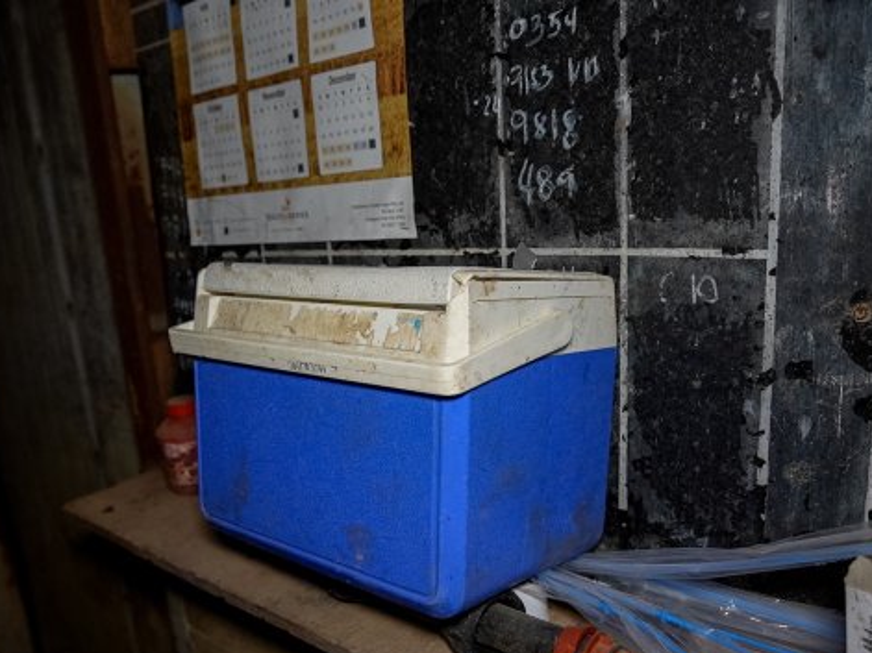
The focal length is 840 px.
<question>0.8 meters — is the blue cooler seen at [404, 422] closer than that to the camera?
1. Yes
2. No</question>
<answer>1</answer>
<question>1 meter — is the white cooler lid seen at [397, 322] closer than that to the camera?
1. No
2. Yes</question>
<answer>2</answer>
<question>1 meter — is the spot at [604, 80] closer than that to the camera?
1. Yes
2. No</question>
<answer>1</answer>
<question>1 meter — is the spot at [804, 648] closer than that to the camera?
1. Yes
2. No</question>
<answer>1</answer>
<question>1 meter — is the spot at [469, 56] closer than that to the camera?
1. Yes
2. No</question>
<answer>1</answer>
<question>1.1 meters — is the spot at [498, 86] closer than that to the camera?
1. No
2. Yes</question>
<answer>2</answer>
<question>The spot at [498, 86] and the white cooler lid seen at [397, 322]: distance?
1. 0.498 meters
2. 0.305 meters</question>
<answer>2</answer>
